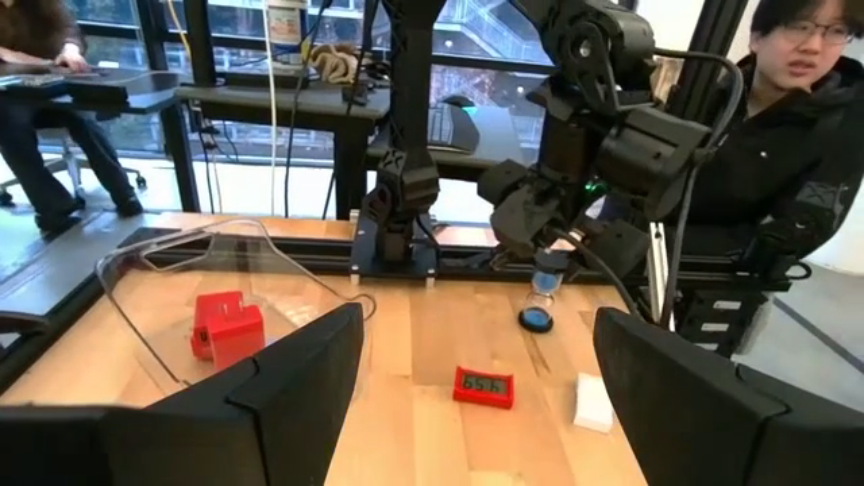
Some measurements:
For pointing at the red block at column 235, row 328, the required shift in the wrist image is down.
